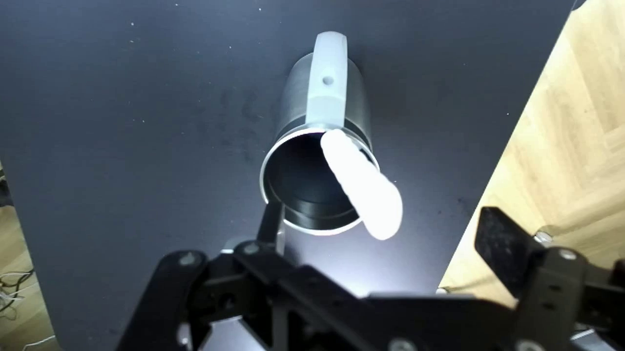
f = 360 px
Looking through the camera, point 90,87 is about 0.46 meters away.
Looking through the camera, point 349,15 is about 0.40 meters away.
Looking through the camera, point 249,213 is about 0.54 meters away.
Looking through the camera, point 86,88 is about 0.46 meters away.
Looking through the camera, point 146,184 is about 0.52 meters away.
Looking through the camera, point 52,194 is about 0.54 meters away.
